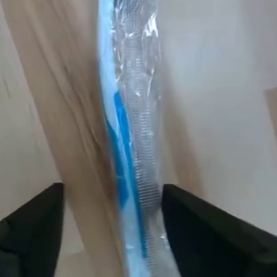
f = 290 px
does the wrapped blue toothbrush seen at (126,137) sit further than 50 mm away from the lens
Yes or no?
yes
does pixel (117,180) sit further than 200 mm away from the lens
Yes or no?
no
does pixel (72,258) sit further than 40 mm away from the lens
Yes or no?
yes
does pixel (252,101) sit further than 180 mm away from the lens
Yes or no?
no
